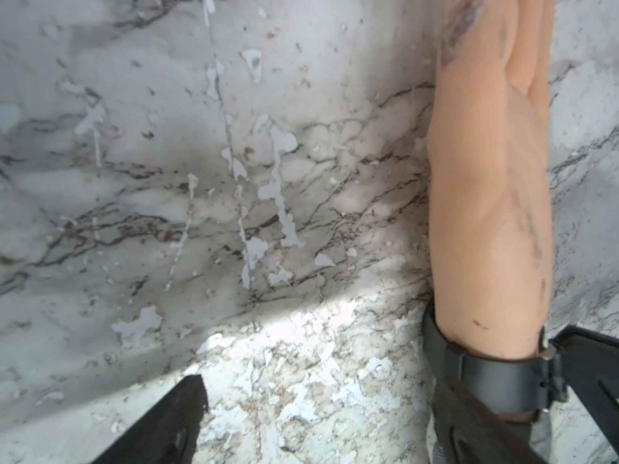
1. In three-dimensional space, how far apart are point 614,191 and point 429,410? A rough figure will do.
My estimate is 19 centimeters.
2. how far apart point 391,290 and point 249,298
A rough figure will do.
About 7 centimeters, straight-line.
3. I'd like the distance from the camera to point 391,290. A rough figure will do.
Close to 13 centimeters.
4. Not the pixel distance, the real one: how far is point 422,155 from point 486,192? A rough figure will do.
4 centimeters or so.
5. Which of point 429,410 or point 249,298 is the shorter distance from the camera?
Looks like point 249,298.
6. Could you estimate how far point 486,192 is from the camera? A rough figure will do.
Its depth is about 9 centimeters.
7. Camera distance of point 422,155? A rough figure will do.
It's about 12 centimeters away.
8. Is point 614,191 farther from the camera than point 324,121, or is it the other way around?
I'd go with point 614,191.
